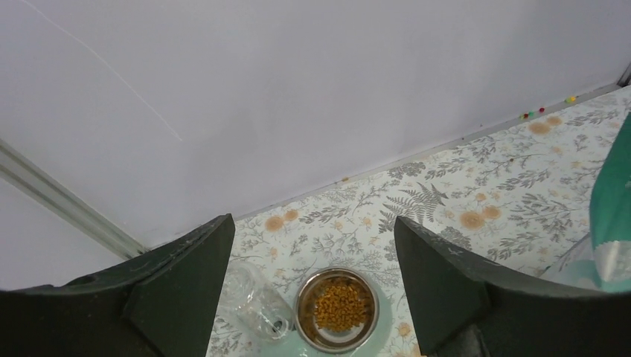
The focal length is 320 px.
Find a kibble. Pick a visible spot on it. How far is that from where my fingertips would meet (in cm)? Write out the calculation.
Where the fingertips would meet: pixel (312, 222), depth ≈ 14.9 cm
Kibble: pixel (340, 306), depth ≈ 52.1 cm
Forward = object depth - fingertip depth = 52.1 - 14.9 = 37.2 cm
Right of the fingertips ≈ 4.0 cm
Down from the fingertips ≈ 18.5 cm
Total distance = √(forward² + right² + down²) = √(37.2² + 4.0² + 18.5²) = 41.7 cm
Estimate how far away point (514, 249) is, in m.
0.541
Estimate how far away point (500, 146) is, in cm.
68.7
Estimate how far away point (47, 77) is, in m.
0.423
